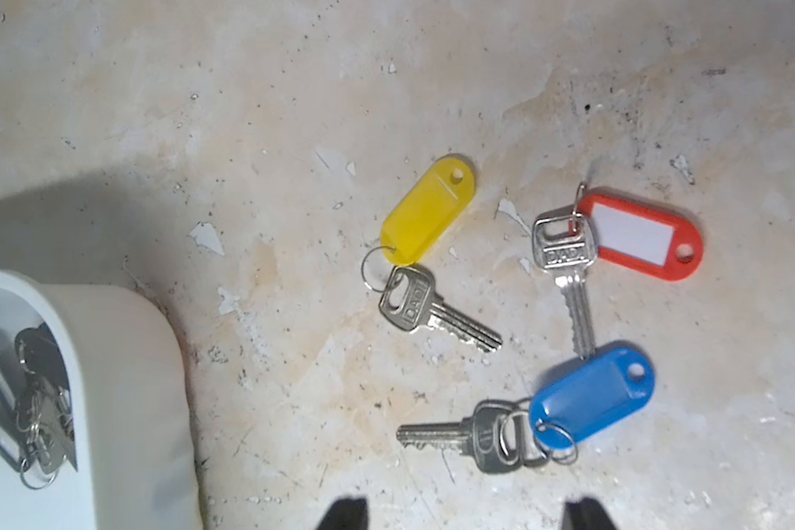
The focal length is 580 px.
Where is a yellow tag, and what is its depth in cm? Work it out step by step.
Location: (442, 193)
Edges: (386, 256), (468, 164)
Size in the image = sqrt((468 - 386)^2 + (256 - 164)^2) = 123 px
True size: about 4.9 cm
Distance = focal length * true size / size in the image = 580 * 4.9 / 123 = 23.1 cm
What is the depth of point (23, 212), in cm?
30.4
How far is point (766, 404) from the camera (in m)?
0.202
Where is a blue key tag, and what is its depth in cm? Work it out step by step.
Location: (604, 391)
Edges: (533, 429), (651, 363)
Size in the image = sqrt((651 - 533)^2 + (429 - 363)^2) = 135 px
True size: about 4.8 cm
Distance = focal length * true size / size in the image = 580 * 4.8 / 135 = 20.6 cm
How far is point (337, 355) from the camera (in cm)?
24.8
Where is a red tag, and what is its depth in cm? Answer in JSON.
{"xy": [644, 239], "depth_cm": 21.4}
